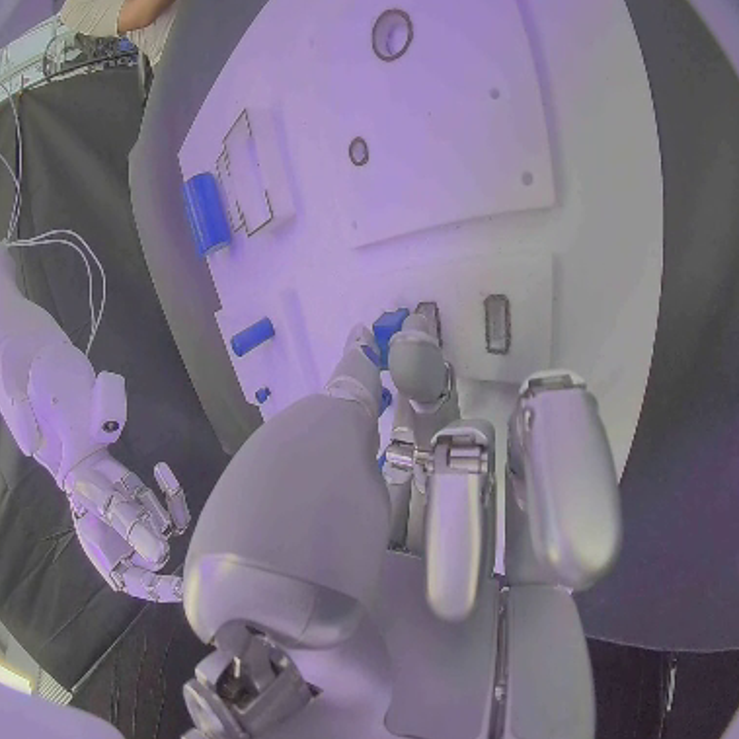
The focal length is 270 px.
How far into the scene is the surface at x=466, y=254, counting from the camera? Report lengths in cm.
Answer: Maybe 12.0 cm.
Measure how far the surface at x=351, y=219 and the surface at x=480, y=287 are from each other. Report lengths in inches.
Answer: Somewhere around 3.0 in.
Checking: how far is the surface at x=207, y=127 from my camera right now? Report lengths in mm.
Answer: Around 187 mm.
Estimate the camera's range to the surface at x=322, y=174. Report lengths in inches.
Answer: Roughly 5.7 in from the viewpoint.
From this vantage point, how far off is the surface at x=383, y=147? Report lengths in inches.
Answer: It's about 4.5 in away.
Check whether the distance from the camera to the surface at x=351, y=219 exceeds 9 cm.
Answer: yes
